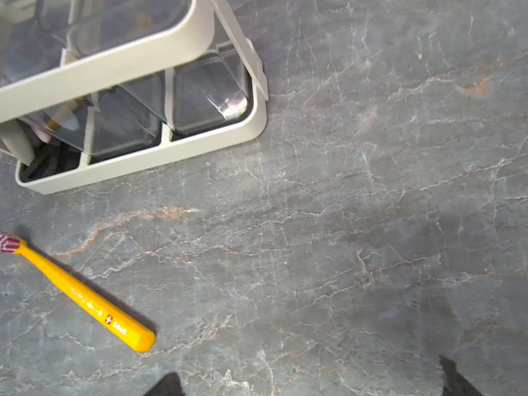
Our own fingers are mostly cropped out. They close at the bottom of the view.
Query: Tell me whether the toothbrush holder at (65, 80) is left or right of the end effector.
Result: Left, no doubt.
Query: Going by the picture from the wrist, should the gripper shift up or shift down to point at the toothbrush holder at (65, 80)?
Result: Go up to aim at the toothbrush holder at (65, 80).
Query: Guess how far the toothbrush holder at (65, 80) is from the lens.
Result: That's 6.5 inches.
